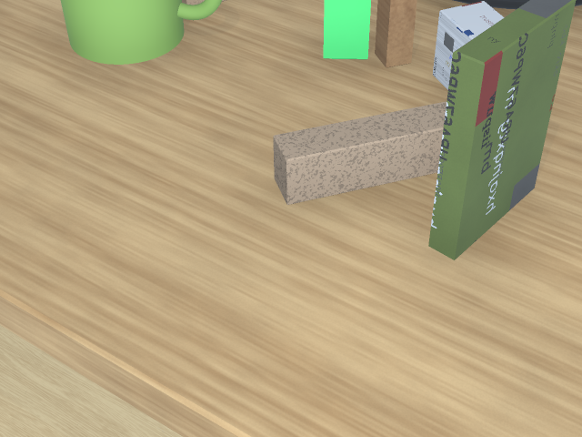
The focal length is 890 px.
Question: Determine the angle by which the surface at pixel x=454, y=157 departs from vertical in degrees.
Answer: approximately 0 degrees

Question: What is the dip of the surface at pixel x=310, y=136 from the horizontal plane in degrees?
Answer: approximately 0 degrees

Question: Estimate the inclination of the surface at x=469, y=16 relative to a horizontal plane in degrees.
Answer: approximately 0 degrees

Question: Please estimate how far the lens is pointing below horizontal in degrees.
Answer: approximately 41 degrees

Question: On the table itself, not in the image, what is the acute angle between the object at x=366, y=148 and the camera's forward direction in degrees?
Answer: approximately 73 degrees

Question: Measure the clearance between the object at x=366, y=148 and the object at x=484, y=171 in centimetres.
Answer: approximately 2.0 centimeters

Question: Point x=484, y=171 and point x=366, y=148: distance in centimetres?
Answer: approximately 7.1 centimeters

